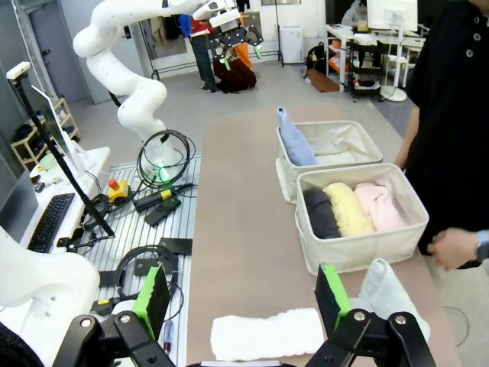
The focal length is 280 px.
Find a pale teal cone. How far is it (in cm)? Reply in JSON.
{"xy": [385, 294], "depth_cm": 40.6}
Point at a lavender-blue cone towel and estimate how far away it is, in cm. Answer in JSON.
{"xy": [294, 141], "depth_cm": 78.9}
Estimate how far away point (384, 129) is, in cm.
253.5
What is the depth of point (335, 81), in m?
3.414
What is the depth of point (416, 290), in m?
0.537
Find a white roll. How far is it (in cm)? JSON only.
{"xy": [267, 335], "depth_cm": 47.1}
